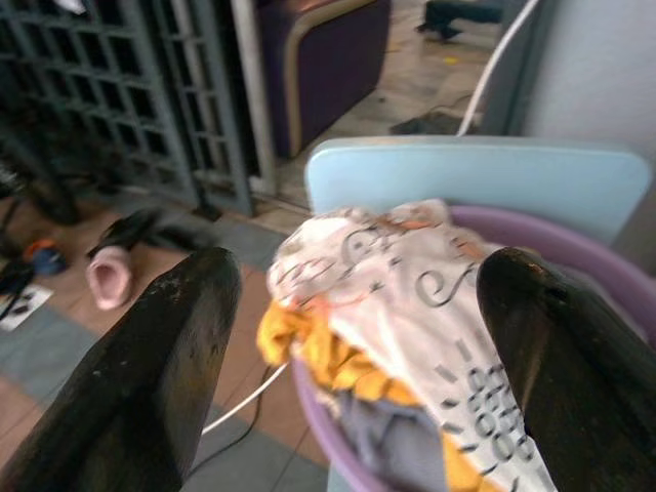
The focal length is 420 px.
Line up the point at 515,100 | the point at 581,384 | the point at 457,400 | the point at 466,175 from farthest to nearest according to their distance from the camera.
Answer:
the point at 515,100, the point at 466,175, the point at 457,400, the point at 581,384

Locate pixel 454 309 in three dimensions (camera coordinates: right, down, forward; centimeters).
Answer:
(8.2, 4.2, 27.0)

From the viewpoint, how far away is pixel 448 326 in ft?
0.865

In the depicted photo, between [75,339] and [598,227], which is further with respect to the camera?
[75,339]

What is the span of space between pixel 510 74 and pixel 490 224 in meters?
0.412

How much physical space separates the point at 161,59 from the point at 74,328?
0.707 meters

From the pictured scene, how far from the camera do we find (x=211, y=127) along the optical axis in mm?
1143

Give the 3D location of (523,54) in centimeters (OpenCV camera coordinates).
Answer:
(32.3, -31.8, 68.1)

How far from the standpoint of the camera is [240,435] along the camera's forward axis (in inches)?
33.28

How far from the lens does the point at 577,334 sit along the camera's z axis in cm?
6.6

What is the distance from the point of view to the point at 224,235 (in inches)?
48.13

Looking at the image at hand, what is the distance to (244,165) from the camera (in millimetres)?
1143

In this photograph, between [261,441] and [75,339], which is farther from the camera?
[75,339]

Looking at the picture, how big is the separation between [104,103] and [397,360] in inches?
50.84

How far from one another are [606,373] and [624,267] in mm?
395

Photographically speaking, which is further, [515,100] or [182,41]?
[182,41]

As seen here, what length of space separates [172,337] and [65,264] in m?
1.302

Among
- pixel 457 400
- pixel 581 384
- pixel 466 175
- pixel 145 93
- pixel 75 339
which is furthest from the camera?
pixel 145 93

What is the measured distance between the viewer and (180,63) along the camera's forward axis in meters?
1.056

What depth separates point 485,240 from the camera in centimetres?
44.3

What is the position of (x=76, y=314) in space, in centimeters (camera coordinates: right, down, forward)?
(-64.6, 17.7, 103.6)

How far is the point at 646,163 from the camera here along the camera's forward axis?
1.383 ft

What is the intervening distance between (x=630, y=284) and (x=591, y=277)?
33mm
